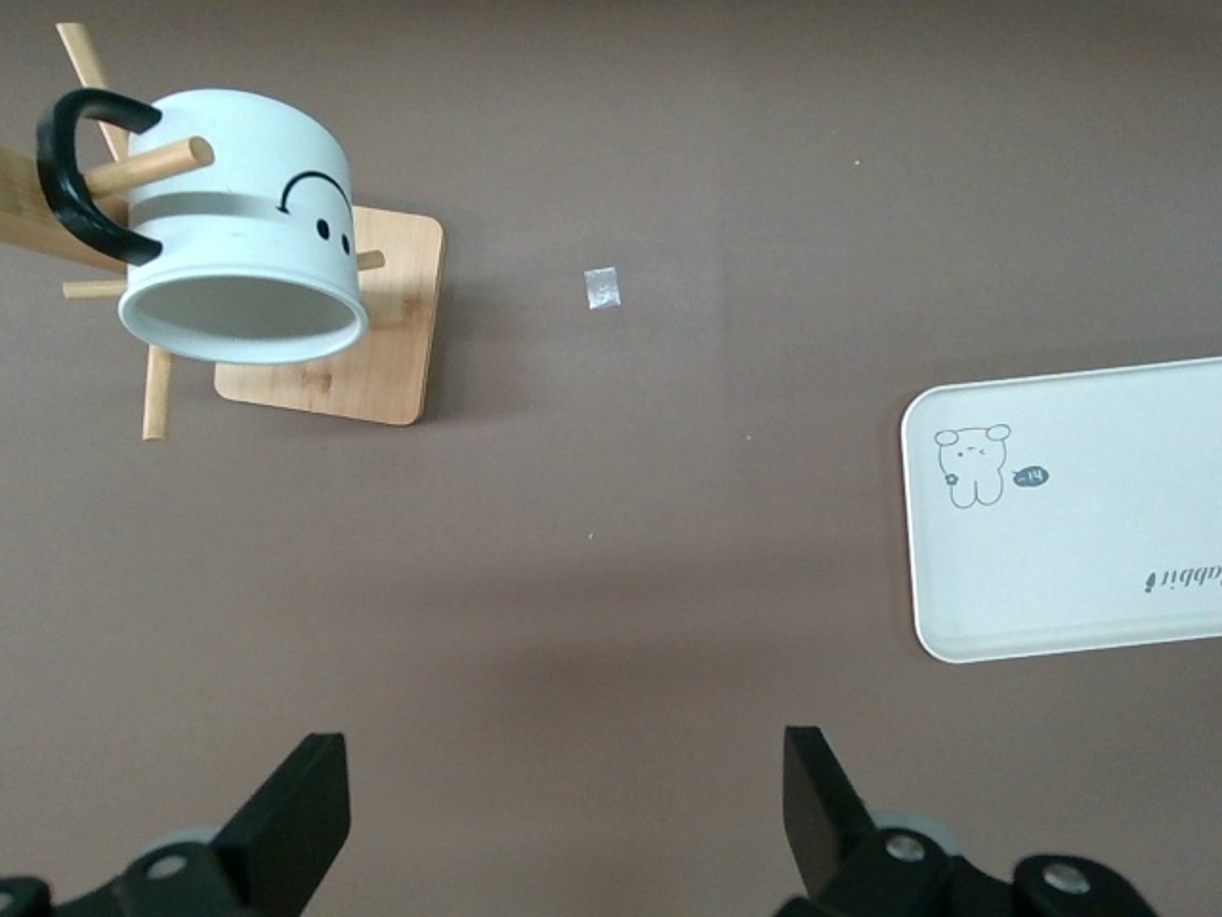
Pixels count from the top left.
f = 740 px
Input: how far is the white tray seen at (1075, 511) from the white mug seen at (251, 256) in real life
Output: 59.3 cm
